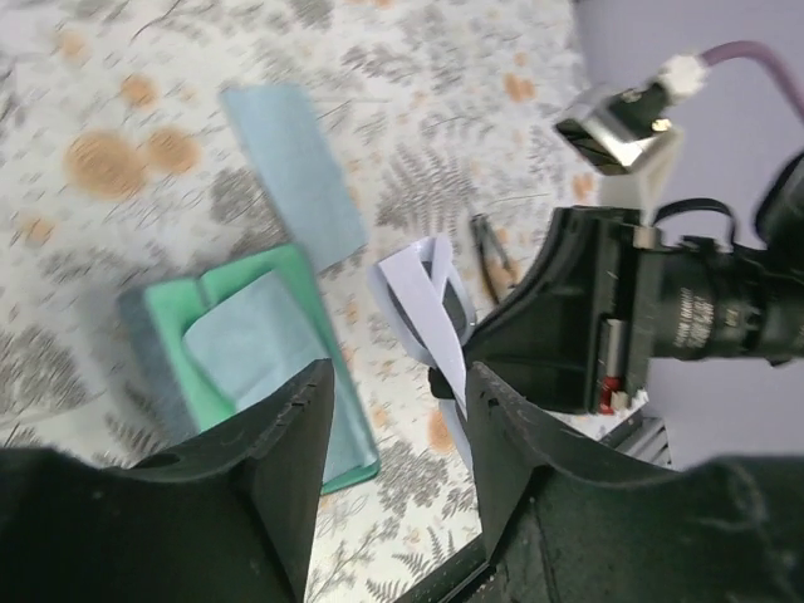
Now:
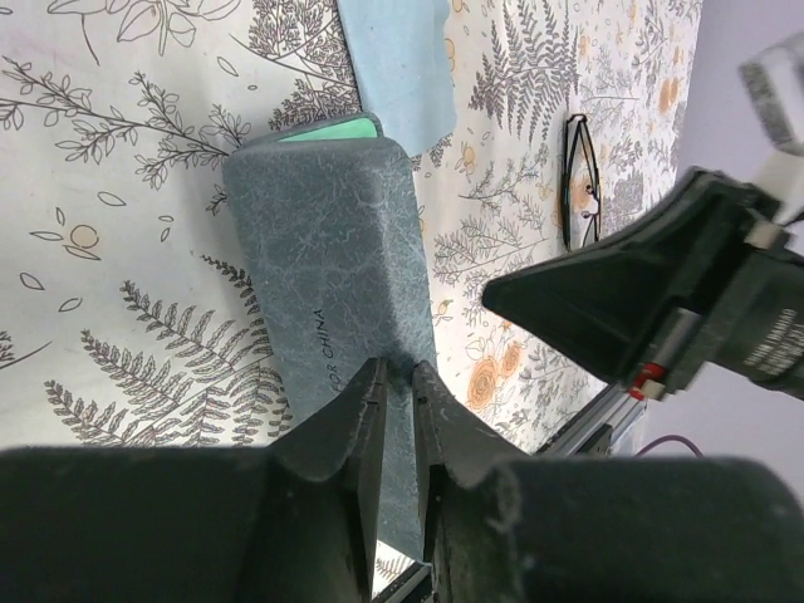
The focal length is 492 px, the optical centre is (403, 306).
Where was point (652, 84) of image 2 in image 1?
[559, 181]
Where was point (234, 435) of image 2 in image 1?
hidden
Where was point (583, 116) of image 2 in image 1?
[484, 215]
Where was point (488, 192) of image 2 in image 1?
hidden
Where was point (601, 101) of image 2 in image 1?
[504, 202]
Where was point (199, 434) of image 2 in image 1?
hidden
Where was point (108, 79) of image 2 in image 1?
[131, 248]
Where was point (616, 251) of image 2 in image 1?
moved
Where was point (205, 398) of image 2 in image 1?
hidden
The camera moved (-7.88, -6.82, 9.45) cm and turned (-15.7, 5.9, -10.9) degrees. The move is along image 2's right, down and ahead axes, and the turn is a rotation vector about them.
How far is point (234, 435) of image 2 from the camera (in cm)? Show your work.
Same point in image 1: hidden, so can't triangulate
Estimated depth ≈ 20.5 cm
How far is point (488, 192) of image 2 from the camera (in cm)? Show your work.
Same point in image 1: hidden, so can't triangulate
Estimated depth ≈ 31.9 cm
